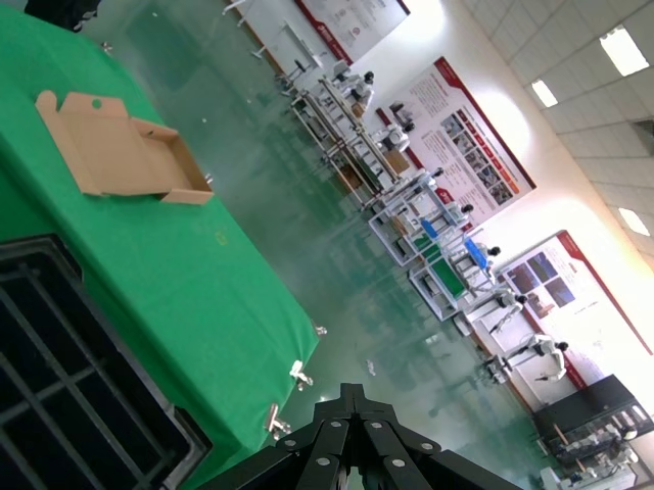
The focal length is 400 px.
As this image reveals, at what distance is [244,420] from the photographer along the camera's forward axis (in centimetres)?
81.9

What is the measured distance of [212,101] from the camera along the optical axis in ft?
14.106

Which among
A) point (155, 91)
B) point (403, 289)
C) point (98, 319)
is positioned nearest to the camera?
point (98, 319)

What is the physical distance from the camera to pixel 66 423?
0.421 metres

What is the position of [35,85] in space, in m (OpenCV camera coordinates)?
(-0.661, -0.366, 0.890)

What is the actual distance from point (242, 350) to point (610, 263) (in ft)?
28.744

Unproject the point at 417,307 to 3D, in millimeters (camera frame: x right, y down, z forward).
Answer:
(1383, 944, 6290)

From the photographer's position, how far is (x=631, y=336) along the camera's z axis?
782.8 centimetres

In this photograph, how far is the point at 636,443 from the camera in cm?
693.3

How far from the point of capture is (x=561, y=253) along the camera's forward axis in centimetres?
768.1

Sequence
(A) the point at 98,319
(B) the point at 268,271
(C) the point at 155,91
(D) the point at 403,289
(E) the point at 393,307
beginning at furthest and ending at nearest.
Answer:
(D) the point at 403,289 > (E) the point at 393,307 > (C) the point at 155,91 > (B) the point at 268,271 > (A) the point at 98,319

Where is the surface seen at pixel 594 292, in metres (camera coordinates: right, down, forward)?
(5.171, 0.875, 7.742)

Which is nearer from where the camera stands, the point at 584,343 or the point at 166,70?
the point at 166,70

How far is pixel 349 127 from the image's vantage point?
23.055 feet

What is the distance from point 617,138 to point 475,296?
317.4 cm

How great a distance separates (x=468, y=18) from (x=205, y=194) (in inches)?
300.56

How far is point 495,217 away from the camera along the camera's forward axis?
7751 millimetres

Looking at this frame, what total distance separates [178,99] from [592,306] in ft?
26.748

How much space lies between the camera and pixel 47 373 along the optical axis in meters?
0.426

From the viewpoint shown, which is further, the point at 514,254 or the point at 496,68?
the point at 514,254

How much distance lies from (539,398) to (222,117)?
8187 millimetres

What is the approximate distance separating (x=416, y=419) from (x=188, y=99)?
3.673 m

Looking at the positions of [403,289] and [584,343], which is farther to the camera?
[584,343]
